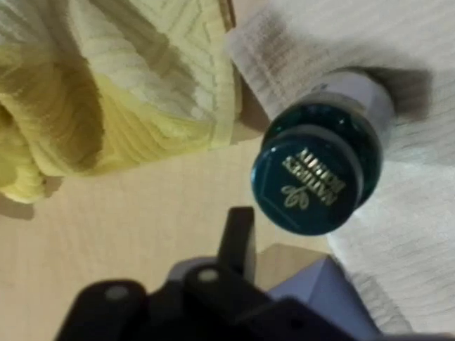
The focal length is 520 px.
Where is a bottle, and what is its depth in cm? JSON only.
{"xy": [317, 166], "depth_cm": 17.7}
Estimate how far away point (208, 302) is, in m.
0.106
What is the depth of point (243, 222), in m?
0.142
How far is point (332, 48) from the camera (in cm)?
26.5
